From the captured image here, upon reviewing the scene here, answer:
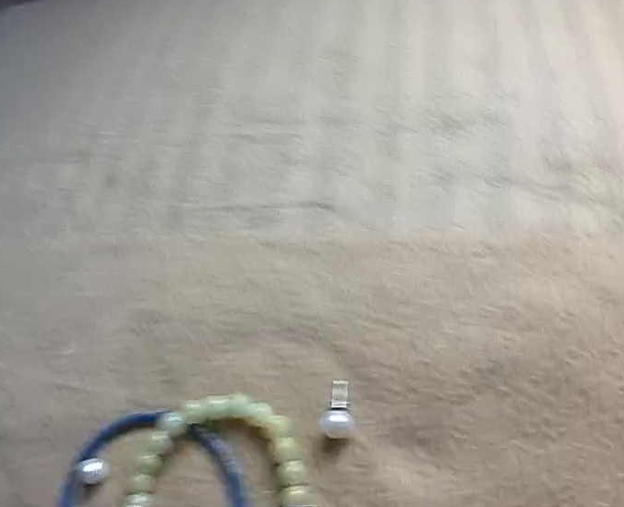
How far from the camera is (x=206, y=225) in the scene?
21.8 centimetres

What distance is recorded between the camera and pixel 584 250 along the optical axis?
0.563 ft

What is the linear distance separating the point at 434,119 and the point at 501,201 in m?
0.047

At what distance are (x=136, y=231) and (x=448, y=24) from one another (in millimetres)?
172

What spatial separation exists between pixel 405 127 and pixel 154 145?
0.376ft

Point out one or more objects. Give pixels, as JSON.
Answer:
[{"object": "yellow bracelet", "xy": [224, 492]}]

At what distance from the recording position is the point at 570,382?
15.2 cm

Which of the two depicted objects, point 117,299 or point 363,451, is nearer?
point 363,451

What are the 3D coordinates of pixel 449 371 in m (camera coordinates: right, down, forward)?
(0.042, 0.034, 0.163)

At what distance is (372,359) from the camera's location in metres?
0.172

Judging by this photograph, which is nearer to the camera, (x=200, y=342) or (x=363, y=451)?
(x=363, y=451)

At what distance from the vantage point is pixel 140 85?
0.932 feet

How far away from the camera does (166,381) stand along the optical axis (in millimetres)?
187

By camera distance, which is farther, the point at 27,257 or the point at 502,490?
the point at 27,257

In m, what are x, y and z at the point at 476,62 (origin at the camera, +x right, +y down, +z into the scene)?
(0.072, -0.085, 0.229)

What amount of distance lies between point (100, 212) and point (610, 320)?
20.8 centimetres

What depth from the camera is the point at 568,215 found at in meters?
0.180

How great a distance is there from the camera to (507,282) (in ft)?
0.568
